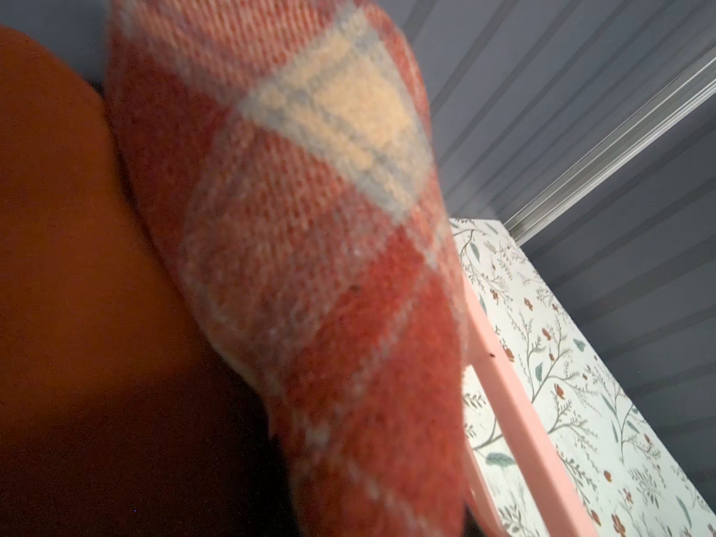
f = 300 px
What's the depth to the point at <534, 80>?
237 millimeters
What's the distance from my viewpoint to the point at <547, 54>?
219 millimeters
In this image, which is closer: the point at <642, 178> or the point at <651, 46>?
the point at <651, 46>
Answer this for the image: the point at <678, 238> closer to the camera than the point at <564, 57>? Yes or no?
no
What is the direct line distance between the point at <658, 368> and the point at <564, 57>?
420 millimeters
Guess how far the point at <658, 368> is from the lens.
403 millimeters
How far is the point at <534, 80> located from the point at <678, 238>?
330 millimeters
